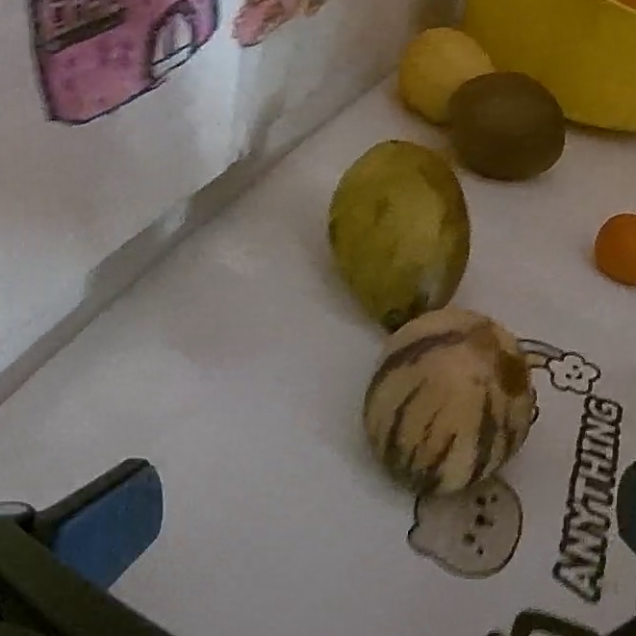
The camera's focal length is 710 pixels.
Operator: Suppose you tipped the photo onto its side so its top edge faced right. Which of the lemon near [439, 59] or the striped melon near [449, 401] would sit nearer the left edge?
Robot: the striped melon
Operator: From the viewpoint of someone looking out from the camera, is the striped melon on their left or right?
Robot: right
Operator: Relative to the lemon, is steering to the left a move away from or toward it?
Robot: away from
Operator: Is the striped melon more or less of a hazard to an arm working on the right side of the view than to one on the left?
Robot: more
